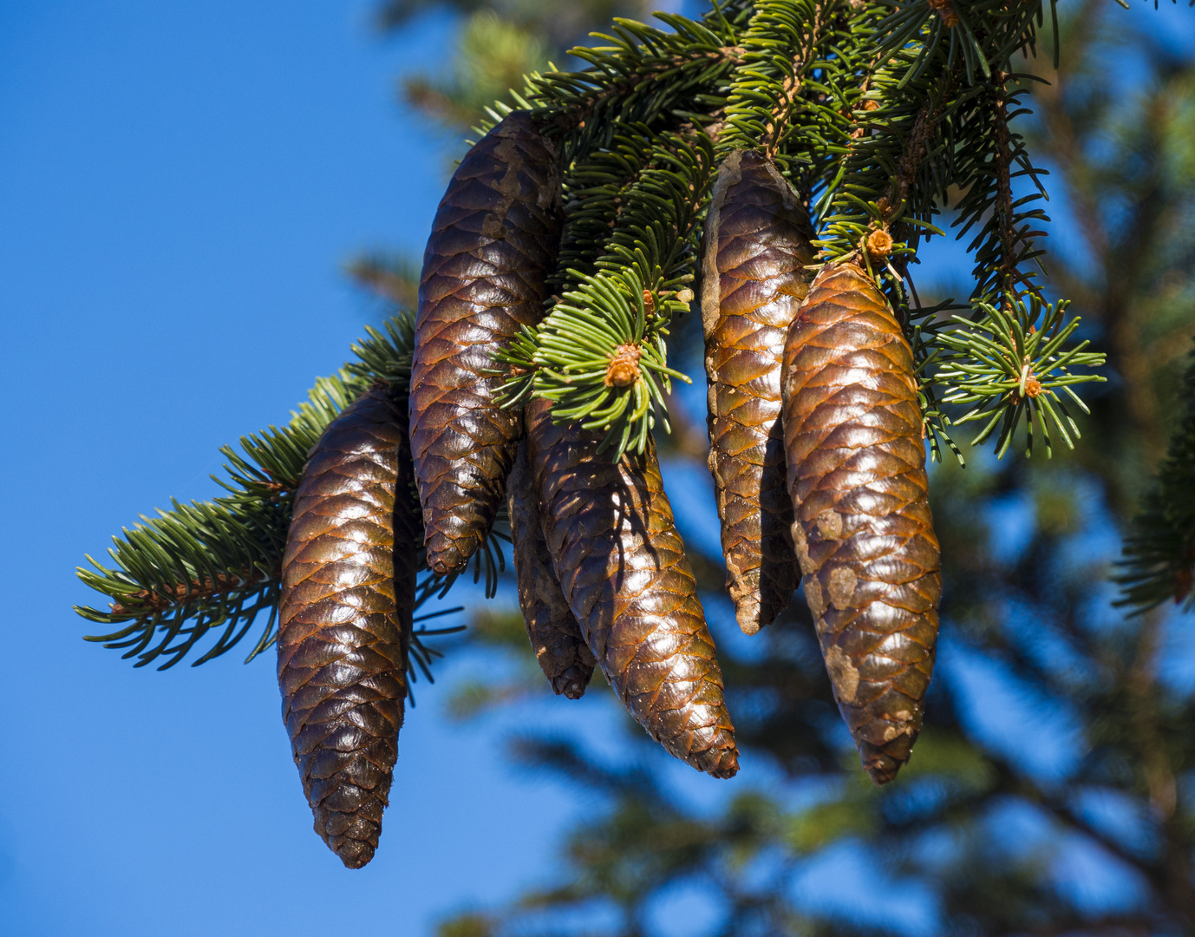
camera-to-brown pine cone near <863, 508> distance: 34 cm
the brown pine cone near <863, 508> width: 3 cm
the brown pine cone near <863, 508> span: 12 cm
